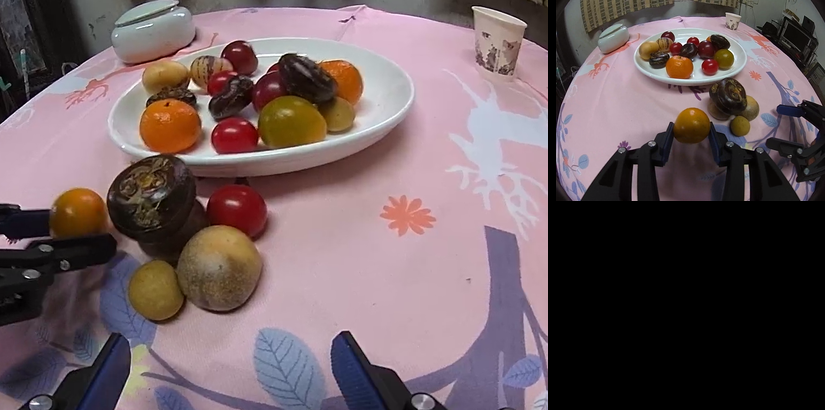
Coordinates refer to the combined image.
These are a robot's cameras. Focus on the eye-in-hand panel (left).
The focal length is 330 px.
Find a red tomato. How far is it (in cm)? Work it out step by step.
Pixel: (237, 211)
Edge pixels: (209, 198), (266, 217)
Size in the image = sqrt((266 - 209)^2 + (217 - 198)^2) = 60 px
Real size: about 3.2 cm
Depth = focal length * real size / size in the image = 330 * 3.2 / 60 = 17.6 cm
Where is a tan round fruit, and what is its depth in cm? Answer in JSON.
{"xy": [220, 268], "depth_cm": 14.3}
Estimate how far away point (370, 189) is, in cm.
18.7
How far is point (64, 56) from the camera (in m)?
1.16
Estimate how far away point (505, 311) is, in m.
0.12
